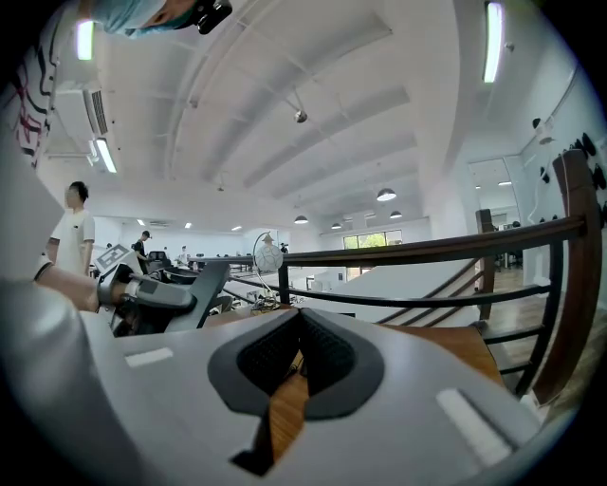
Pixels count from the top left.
Input: Tell me how much more distant the surface at <278, 174> is than the surface at <186, 163>.
Output: Looks like 1.47 meters.
Input: How far is the surface at <226, 126> to the surface at <186, 163>?
Output: The distance is about 1.88 meters.
Input: distance camera the surface at <340, 148>
Output: The surface at <340, 148> sits about 3.68 meters away.
Input: What's the range from the camera to the surface at <272, 138>?
Output: The depth is 3.21 meters.
Input: The surface at <319, 125> closer than the surface at <212, 175>? Reply YES or NO.
Output: YES
Input: I need to know if the surface at <226, 126> is closer than 1 meter to the camera. Reply YES or NO.
Output: NO
Input: How far is it from the surface at <212, 175> over to the surface at <319, 125>?
Output: It comes to 3.71 meters.
Input: Between the surface at <278, 174> and the surface at <340, 148>, what's the distance?
Output: Straight line: 2.26 meters.
